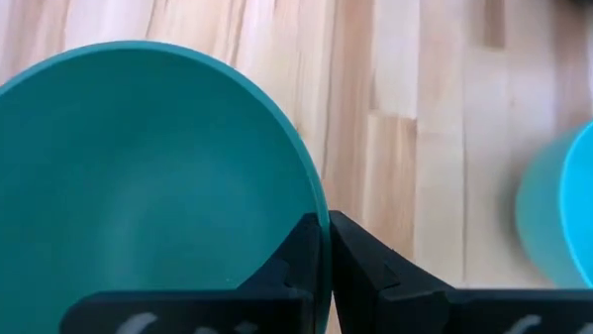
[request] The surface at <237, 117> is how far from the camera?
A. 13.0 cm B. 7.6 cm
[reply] A
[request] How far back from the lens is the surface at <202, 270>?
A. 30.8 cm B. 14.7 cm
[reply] B
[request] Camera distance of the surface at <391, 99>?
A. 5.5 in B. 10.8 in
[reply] B
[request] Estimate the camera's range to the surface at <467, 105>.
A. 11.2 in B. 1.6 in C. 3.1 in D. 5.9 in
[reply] A
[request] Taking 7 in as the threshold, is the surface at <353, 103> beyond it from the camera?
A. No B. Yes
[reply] B
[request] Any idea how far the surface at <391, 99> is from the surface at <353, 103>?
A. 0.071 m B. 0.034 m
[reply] B
